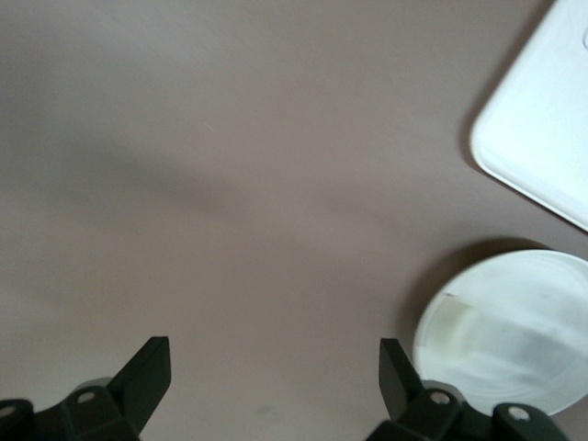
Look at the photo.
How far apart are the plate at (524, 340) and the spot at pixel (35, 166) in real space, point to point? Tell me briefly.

About 50.6 centimetres.

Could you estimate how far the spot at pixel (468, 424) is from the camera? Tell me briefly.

Maybe 9.9 centimetres.

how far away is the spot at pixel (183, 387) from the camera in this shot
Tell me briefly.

39.6 centimetres or so.

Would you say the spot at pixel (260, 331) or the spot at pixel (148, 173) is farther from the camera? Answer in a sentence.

That would be the spot at pixel (260, 331).

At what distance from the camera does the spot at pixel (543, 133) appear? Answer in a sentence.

The spot at pixel (543, 133) sits about 30.6 centimetres away.

